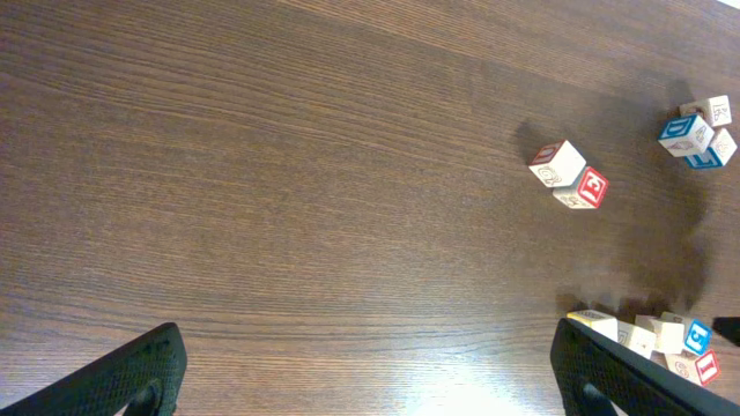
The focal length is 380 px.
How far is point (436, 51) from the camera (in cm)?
33.7
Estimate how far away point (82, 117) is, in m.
0.259
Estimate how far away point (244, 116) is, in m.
0.290
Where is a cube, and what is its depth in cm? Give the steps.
Position in the image: (559, 162)
Endpoints: (541, 148), (572, 179)
Apparent span = √((572 - 541)² + (179 - 148)²) = 44 px
True span ≈ 4.1 cm
Depth = focal length × true span / apparent span = 380 × 4.1 / 44 = 35.4 cm
